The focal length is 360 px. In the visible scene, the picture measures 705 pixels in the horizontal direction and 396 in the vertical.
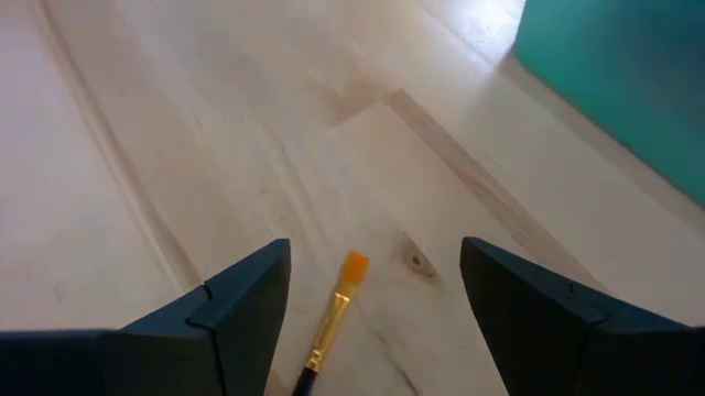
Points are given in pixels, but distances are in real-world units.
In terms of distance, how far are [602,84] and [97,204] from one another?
0.21m

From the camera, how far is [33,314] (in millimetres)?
126

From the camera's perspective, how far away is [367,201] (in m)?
0.14

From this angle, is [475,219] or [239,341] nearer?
[239,341]

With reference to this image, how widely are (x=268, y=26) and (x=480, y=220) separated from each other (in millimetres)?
145

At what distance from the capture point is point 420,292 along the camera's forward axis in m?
0.13

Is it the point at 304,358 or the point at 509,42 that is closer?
the point at 304,358

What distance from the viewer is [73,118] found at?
164mm

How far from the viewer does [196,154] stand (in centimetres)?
15.4

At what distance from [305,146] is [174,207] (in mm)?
59

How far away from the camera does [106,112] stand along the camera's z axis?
0.17m

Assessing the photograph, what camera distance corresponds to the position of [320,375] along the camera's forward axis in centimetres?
11.6

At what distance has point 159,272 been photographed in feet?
0.43

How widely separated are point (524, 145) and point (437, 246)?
0.06 meters

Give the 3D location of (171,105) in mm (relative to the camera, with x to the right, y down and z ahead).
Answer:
(-83, -42, 166)

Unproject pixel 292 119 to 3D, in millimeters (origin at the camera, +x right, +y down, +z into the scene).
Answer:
(-26, -34, 162)

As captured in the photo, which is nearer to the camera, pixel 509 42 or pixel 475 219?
pixel 475 219
